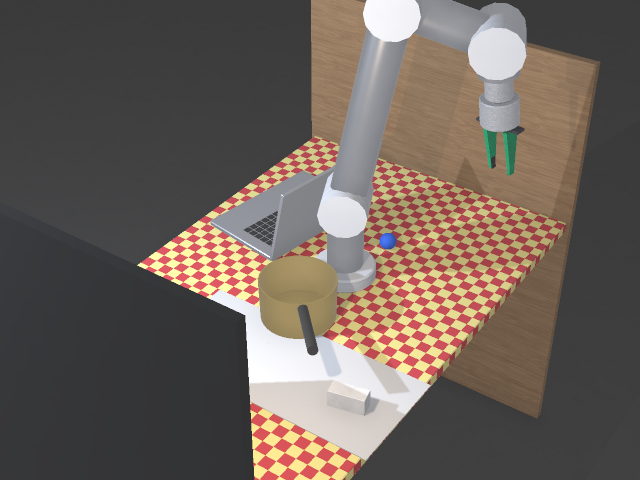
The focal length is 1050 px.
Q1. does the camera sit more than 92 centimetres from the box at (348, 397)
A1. yes

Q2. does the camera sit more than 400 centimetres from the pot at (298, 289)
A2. no

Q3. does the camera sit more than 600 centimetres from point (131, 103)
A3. no

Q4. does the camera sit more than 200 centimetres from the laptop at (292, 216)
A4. yes

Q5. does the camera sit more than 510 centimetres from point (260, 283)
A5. no

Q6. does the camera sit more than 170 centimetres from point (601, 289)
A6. yes

